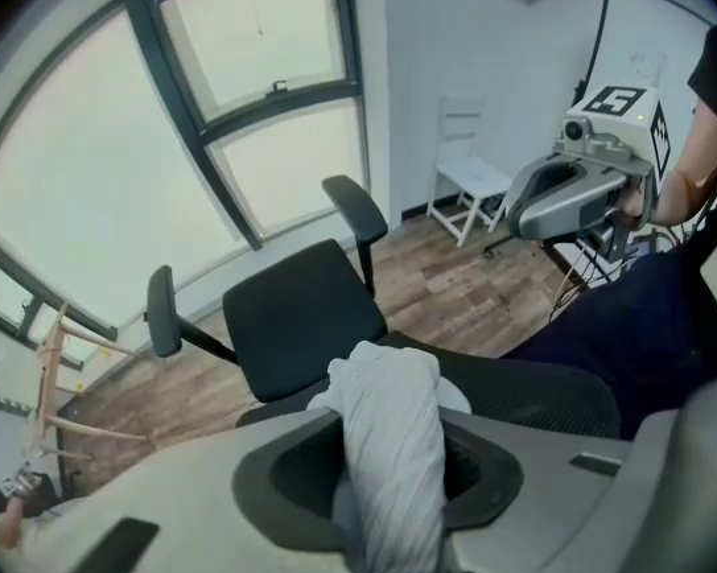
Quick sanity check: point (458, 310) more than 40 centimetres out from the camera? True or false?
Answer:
True
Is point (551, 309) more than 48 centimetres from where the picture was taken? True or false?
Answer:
True
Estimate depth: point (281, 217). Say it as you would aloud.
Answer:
One hundred thirty-four centimetres
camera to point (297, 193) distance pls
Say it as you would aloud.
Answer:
One hundred twenty-six centimetres
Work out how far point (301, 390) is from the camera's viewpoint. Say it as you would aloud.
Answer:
Fifty-three centimetres
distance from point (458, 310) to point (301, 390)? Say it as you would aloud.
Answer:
Ninety-one centimetres
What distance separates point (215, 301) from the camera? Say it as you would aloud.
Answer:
One hundred seventeen centimetres
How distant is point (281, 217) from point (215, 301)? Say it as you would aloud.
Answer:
Seventy-three centimetres
